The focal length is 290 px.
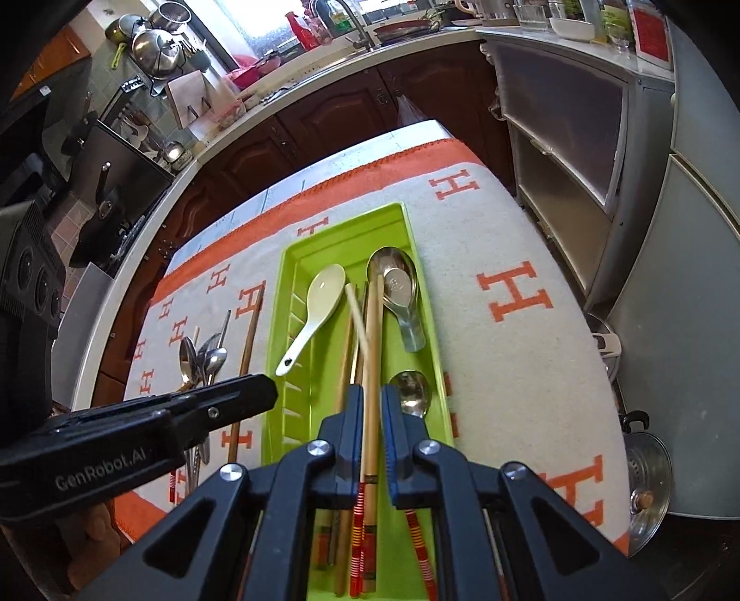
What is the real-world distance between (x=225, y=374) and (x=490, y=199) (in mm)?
328

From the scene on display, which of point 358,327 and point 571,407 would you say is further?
point 358,327

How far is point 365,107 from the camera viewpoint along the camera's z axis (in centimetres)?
72.9

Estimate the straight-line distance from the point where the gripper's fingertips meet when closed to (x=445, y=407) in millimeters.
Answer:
35

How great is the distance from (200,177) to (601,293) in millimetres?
1355

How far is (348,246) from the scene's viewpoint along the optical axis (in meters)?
0.25

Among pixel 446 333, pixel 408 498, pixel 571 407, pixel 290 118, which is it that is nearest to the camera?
pixel 408 498

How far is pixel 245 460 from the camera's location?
0.21 metres

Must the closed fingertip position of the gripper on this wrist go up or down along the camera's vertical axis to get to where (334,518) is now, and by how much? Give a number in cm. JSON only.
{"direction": "down", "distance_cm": 9.7}

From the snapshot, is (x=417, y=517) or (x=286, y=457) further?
(x=417, y=517)

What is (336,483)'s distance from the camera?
0.226ft

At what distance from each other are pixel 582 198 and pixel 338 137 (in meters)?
0.77

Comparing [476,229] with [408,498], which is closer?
[408,498]

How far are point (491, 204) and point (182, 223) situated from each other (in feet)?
2.88

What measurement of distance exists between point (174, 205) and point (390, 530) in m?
0.95

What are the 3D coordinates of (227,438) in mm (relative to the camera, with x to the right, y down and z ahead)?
(-139, 115, 231)

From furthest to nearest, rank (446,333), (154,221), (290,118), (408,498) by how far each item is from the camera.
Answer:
(290,118)
(154,221)
(446,333)
(408,498)

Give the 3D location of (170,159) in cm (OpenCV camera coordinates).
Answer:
(-82.9, -66.1, 81.0)

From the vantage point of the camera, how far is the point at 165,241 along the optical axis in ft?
2.10

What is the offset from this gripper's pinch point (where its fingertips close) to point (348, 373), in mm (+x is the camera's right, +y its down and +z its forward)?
(-18, 4, 77)

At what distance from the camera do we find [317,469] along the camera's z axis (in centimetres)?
7.2

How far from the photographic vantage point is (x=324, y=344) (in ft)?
0.76

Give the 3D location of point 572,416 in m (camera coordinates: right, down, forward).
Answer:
(0.123, 0.059, 0.132)

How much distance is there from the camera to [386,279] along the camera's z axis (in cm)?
22.3

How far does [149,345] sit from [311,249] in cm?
40.7

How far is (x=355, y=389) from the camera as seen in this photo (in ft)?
0.39

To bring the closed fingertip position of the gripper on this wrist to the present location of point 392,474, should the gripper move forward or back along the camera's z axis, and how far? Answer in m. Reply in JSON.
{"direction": "back", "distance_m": 0.058}
